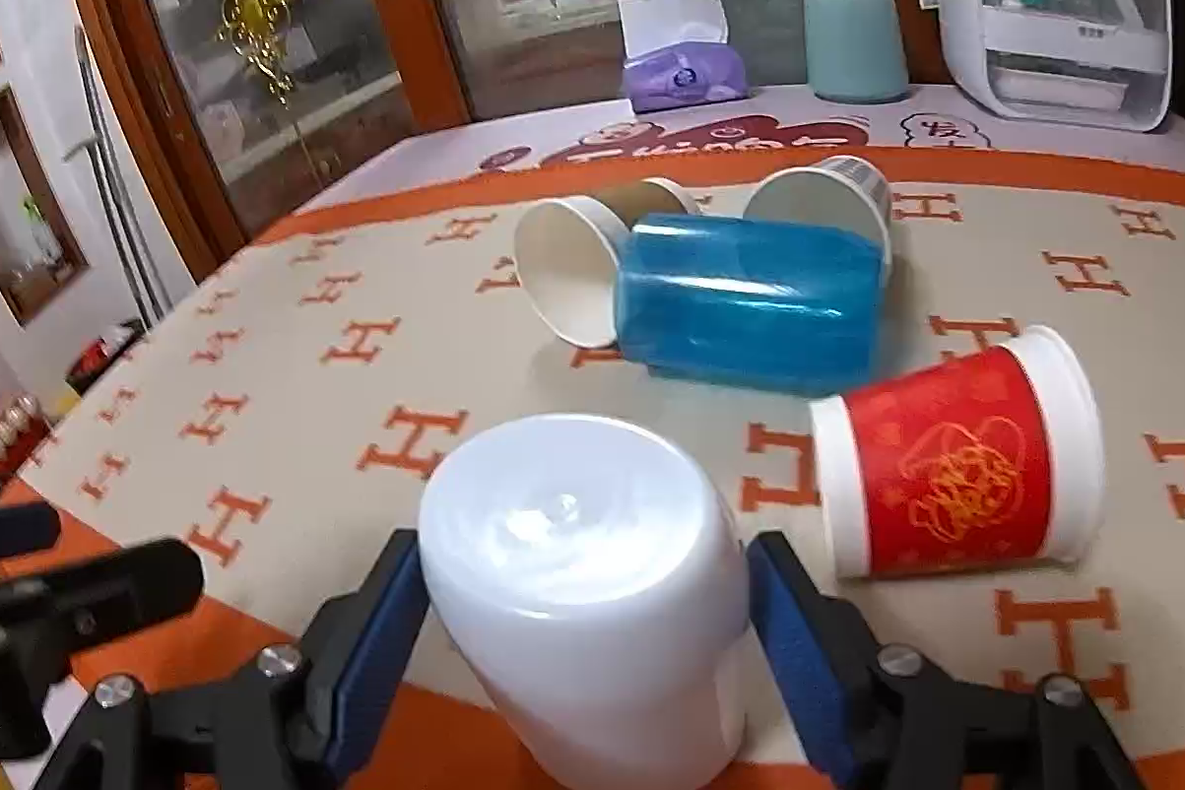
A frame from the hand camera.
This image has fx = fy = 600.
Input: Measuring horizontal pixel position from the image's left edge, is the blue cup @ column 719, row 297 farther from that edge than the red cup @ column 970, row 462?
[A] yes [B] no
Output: B
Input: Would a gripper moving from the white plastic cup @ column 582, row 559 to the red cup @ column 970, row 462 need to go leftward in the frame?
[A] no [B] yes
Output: A
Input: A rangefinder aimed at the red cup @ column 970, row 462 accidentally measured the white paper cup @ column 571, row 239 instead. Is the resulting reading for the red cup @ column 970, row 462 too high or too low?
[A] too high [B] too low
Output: A
